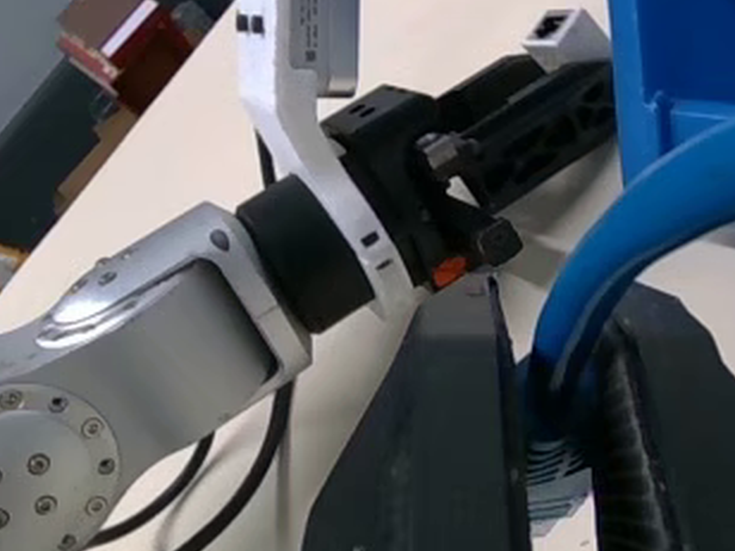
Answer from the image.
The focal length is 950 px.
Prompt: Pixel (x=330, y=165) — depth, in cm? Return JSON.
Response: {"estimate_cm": 25.9}

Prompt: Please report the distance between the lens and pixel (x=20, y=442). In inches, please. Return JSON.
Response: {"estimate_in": 9.8}

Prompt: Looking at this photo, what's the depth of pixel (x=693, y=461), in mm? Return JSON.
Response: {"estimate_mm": 66}

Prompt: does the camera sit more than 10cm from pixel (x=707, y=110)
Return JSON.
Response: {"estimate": true}

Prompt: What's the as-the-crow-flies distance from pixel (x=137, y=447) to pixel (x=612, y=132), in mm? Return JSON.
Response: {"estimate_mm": 169}

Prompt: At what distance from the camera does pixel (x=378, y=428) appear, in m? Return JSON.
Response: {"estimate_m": 0.074}

